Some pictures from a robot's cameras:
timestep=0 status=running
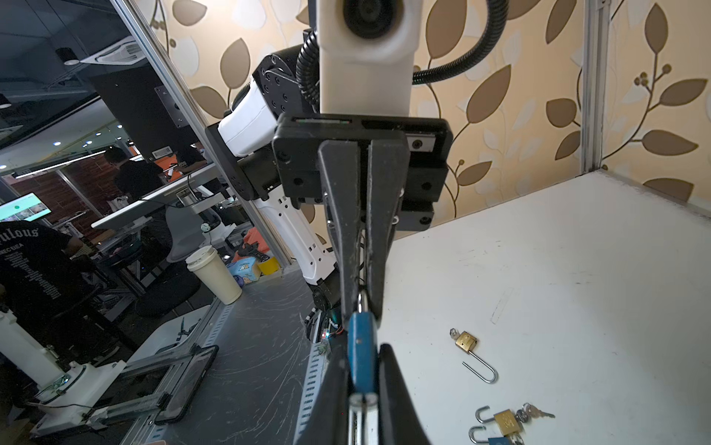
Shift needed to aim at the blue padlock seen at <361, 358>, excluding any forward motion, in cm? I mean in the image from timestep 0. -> Left by 0.0 centimeters, up by 1.2 centimeters.
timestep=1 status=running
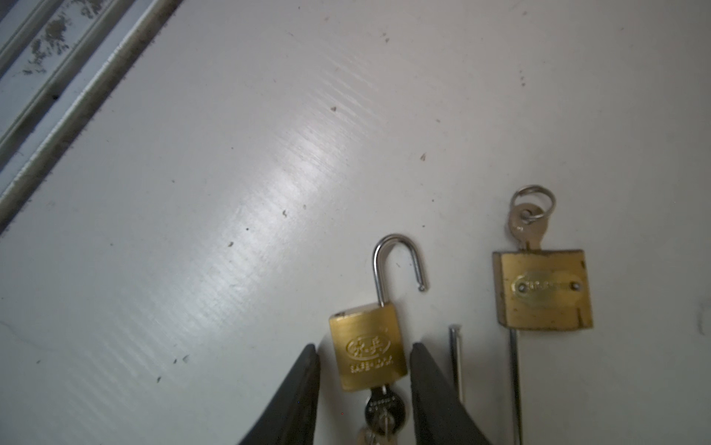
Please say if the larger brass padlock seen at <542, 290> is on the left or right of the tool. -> Right.
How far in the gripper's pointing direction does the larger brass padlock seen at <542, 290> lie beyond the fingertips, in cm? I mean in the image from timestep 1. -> 0.6 centimeters.
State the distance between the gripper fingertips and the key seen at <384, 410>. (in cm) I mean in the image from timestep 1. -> 2.1 centimeters.
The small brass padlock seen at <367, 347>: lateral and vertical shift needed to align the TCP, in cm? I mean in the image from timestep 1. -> Right by 0.2 centimeters, up by 0.7 centimeters.
